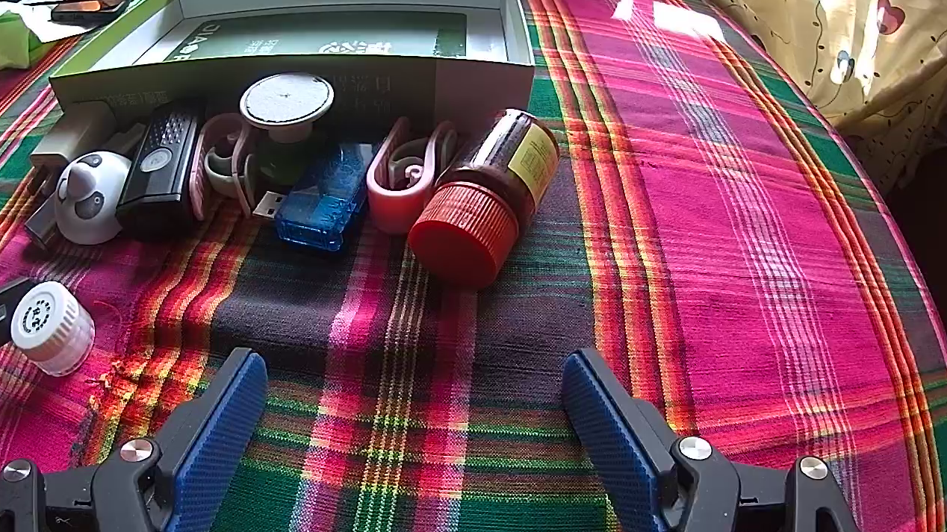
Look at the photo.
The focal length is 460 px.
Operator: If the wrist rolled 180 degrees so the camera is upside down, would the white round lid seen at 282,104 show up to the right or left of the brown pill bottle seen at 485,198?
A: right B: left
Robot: A: right
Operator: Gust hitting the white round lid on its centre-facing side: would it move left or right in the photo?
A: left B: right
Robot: A: left
